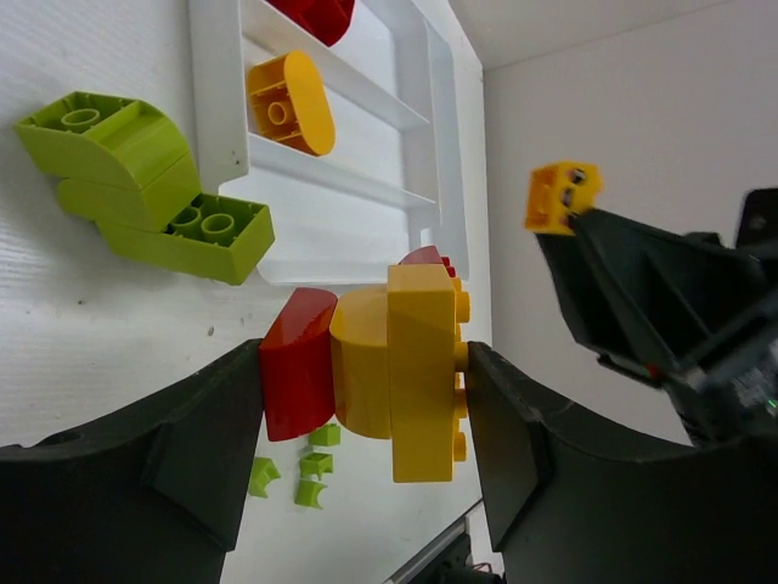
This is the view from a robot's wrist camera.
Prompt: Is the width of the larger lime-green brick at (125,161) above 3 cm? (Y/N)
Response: Y.

